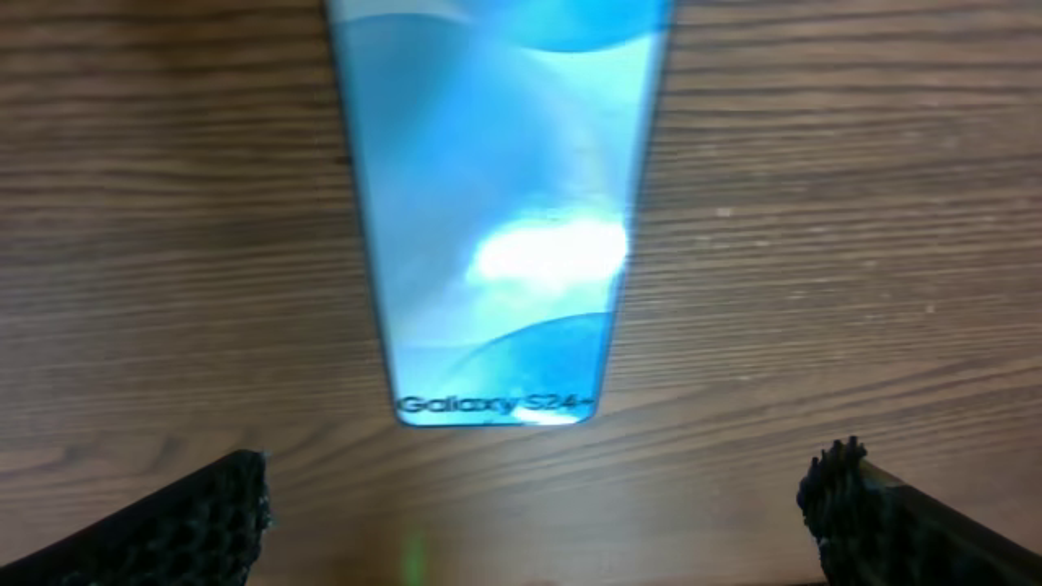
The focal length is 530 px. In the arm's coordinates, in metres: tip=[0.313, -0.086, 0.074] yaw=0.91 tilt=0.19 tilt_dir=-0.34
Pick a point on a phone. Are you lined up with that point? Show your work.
Phone: pixel (495, 212)
Spot straight below the gripper: (505, 258)
Offset right in the picture ≈ -0.003 m
Offset up in the picture ≈ 0.015 m
Picture right, in the arm's axes = (cos(yaw), sin(yaw)) = (cos(0.91), sin(0.91)) = (0.614, 0.790)
Picture up, in the arm's axes = (-sin(yaw), cos(yaw)) = (-0.790, 0.614)
Move = offset right × picture right + offset up × picture up = -0.003 × (0.614, 0.790) + 0.015 × (-0.790, 0.614) = (-0.014, 0.007) m
New position = tip + move = (0.313, -0.086) + (-0.014, 0.007) = (0.299, -0.079) m
Distance to move = √((-0.014)² + 0.007²) = 0.016 m
Lined up (within 0.02 m)? 0.016 < 0.02, so yes
